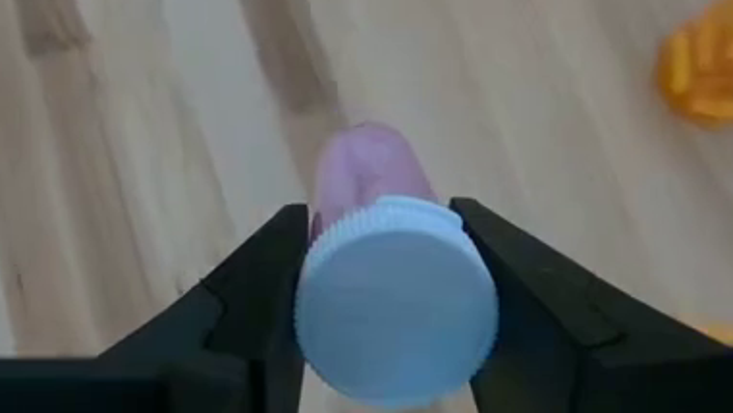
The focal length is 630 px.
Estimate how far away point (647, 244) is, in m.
0.20
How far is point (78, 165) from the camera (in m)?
0.36
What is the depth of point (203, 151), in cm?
35.6
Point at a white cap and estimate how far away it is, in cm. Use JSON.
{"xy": [394, 305], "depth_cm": 7.9}
